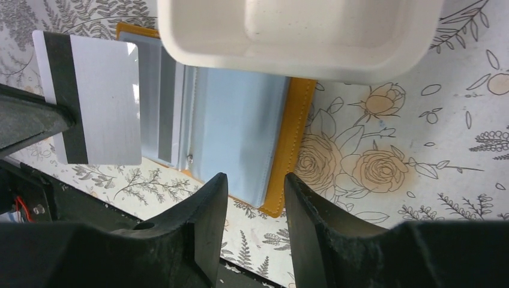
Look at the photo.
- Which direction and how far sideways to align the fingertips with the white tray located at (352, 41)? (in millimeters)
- For the white tray located at (352, 41): 49 mm to the right.
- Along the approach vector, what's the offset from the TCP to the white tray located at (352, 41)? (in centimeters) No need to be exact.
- 4 cm ahead.
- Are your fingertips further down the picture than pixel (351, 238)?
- No.
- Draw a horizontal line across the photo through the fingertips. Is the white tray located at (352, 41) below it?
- No.
